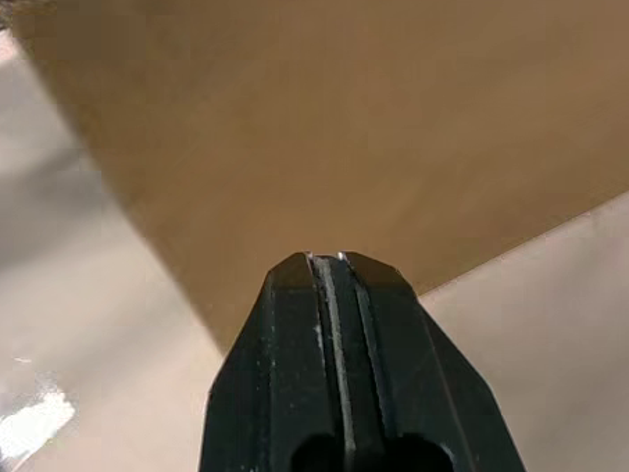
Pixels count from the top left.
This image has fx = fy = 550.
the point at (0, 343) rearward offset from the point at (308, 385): 14.5 cm
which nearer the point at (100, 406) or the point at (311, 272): the point at (311, 272)
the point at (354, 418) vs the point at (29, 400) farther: the point at (29, 400)
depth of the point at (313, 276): 7.9 cm
